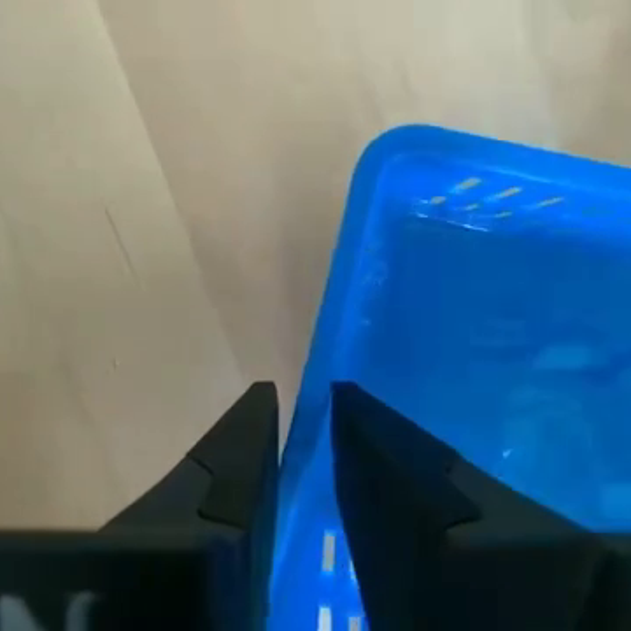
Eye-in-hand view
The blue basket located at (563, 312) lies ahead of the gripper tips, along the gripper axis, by 2cm.
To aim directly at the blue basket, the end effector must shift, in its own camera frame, up.
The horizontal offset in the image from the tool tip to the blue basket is 6cm right.
